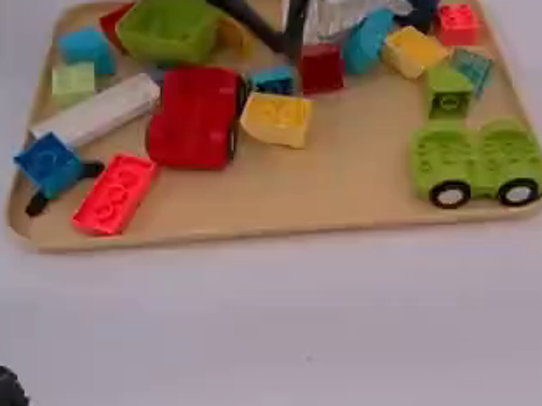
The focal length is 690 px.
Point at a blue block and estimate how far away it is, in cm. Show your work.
Pixel: (49, 161)
Endpoints: (31, 144), (71, 186)
Apparent span = sqrt((71 - 31)^2 + (186 - 144)^2) = 58 px
Real span ≈ 3.9 cm
Depth = focal length * real span / apparent span = 690 * 3.9 / 58 = 46.4 cm
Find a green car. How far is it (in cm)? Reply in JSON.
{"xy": [459, 164], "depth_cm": 47.5}
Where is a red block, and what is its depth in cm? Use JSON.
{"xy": [114, 196], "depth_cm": 46.2}
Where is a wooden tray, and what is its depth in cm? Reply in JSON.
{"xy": [347, 182], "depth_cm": 49.6}
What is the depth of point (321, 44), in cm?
56.4
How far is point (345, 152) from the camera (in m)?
0.52
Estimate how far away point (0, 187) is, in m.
0.48
